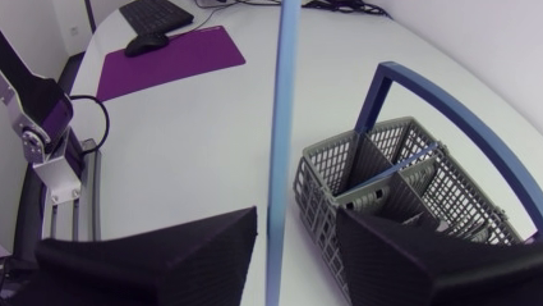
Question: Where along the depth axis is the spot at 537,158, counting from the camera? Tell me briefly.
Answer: Depth: 416mm.

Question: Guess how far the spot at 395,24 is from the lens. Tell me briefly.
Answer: About 828mm from the camera.

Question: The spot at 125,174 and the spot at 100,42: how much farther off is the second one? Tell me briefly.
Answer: The spot at 100,42 is 345mm farther back.

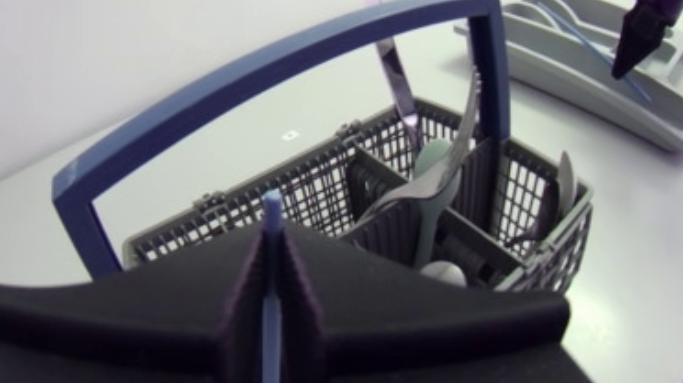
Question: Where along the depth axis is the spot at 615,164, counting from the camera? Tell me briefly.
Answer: Depth: 359mm.

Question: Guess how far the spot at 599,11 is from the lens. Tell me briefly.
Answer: About 563mm from the camera.

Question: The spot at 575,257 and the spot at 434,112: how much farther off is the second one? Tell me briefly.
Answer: The spot at 434,112 is 65mm farther back.

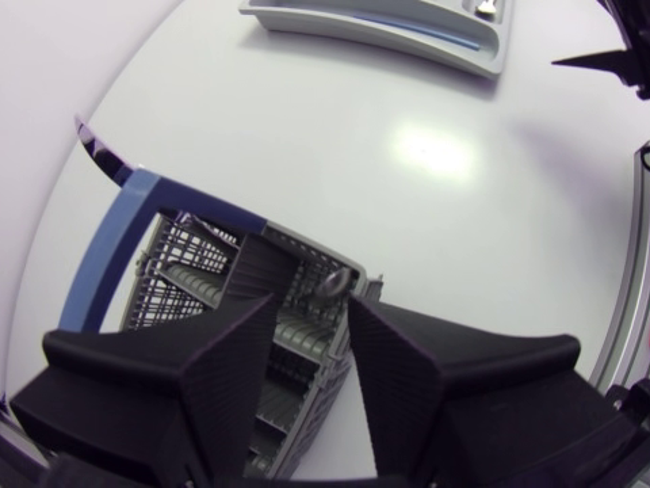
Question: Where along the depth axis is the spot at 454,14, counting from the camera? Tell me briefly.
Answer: Depth: 275mm.

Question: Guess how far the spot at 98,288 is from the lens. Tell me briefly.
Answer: About 82mm from the camera.

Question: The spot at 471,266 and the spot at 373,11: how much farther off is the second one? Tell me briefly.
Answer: The spot at 373,11 is 74mm farther back.

